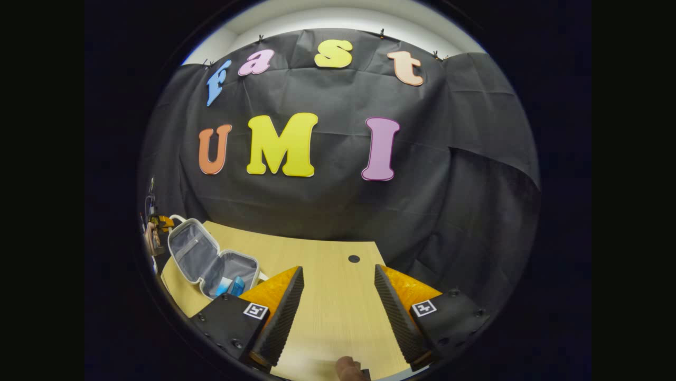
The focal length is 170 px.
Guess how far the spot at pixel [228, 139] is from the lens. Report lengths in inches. 25.8 in
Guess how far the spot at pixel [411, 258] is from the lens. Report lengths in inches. 38.7 in
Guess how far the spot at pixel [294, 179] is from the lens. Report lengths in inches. 29.9 in
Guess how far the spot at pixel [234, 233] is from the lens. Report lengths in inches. 31.3 in
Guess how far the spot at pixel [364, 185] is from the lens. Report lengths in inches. 30.7 in
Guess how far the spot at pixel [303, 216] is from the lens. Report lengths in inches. 32.5 in
